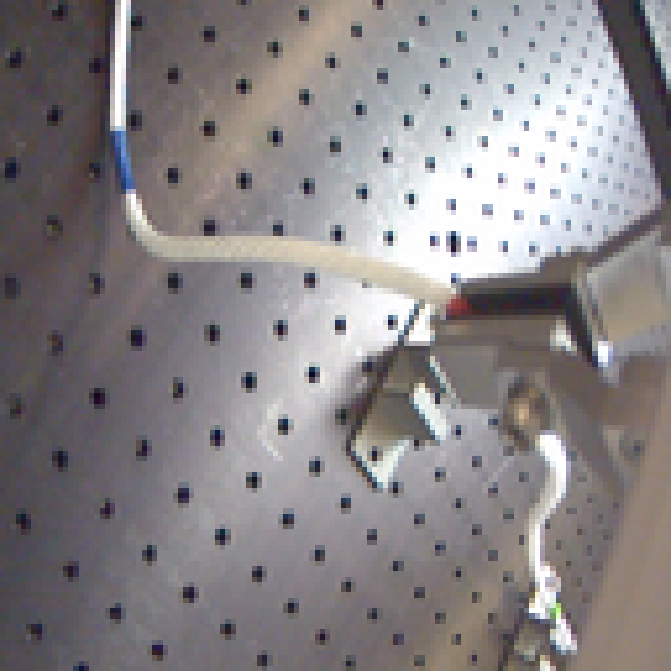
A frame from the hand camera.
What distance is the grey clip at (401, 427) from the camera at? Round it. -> Around 30 cm
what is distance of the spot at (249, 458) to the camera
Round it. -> Around 25 cm
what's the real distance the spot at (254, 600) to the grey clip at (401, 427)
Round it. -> Around 11 cm
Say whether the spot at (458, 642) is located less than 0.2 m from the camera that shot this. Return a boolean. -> False
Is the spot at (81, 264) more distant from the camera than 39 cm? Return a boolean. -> False
